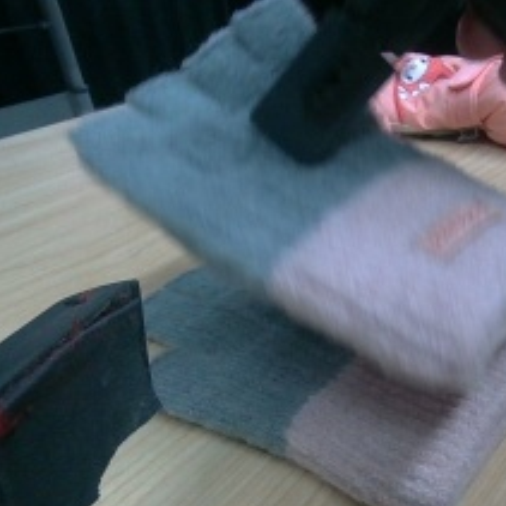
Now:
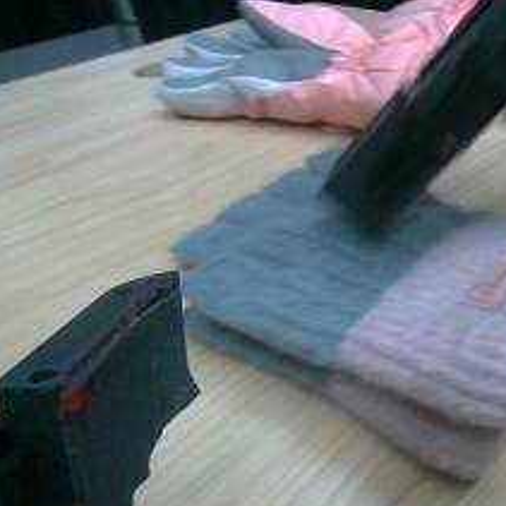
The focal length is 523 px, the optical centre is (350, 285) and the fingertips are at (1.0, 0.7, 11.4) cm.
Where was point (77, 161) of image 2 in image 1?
[20, 229]
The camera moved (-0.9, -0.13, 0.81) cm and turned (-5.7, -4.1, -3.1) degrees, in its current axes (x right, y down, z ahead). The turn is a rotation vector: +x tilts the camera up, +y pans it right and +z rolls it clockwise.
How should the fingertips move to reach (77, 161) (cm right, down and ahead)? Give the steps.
In image 1: (20, 229)
Lens distortion: small
Corrected for the turn = (20, 229) rotated by (5.7, 4.1, 3.1) degrees = (70, 163)
Disparity in x = 70 - 77 = -7 px, too small to triangulate
Depth by eye: about 30.6 cm
Right of the camera = (x - centre x) * depth / focal length = (77 - 350) * 30.6 / 523 = -16.0 cm
Down from the camera = (y - centre y) * depth / focal length = (161 - 285) * 30.6 / 523 = -7.3 cm
Offset = (right, down, depth) - fingertips = (-16.0, -7.3, 30.6) - (1.0, 0.7, 11.4) = (-17.0, -8.0, 19.2) cm
Between the fingers? no
